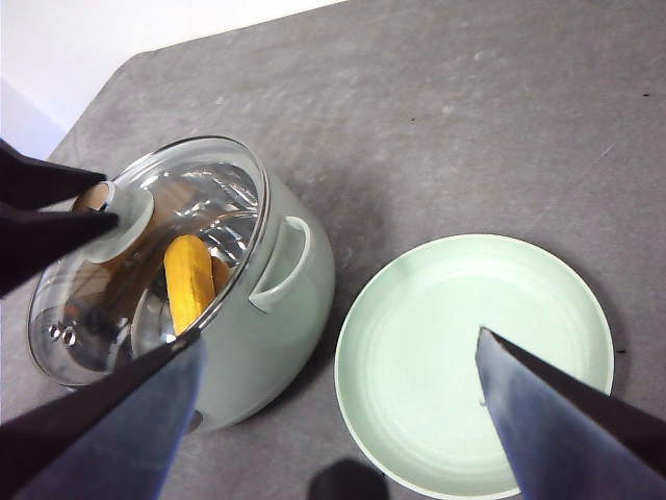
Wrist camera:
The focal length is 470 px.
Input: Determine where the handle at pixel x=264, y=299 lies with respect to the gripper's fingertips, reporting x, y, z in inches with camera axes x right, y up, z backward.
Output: (-2.1, -0.4, -7.7)
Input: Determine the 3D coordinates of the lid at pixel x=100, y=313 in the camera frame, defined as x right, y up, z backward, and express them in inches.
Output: (-9.1, -2.4, -17.7)
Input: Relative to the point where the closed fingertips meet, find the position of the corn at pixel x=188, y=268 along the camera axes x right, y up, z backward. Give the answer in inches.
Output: (-5.5, 0.3, -11.7)
